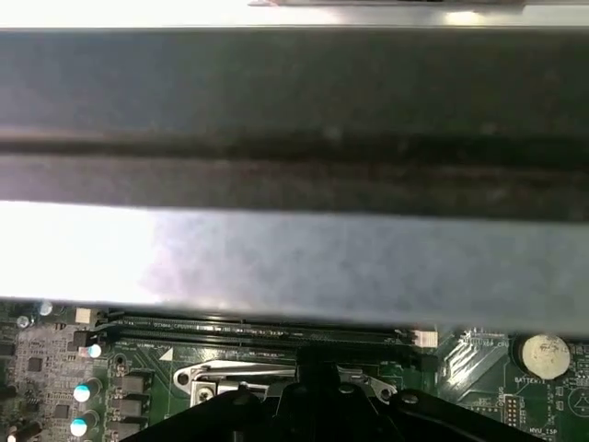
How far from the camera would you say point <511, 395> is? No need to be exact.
16cm
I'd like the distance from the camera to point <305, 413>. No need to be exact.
10cm
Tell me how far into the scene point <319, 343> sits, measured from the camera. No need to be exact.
16cm
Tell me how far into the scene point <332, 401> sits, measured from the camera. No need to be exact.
11cm
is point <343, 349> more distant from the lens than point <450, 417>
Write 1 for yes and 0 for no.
1
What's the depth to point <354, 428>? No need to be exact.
9cm
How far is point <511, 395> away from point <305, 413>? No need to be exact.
12cm
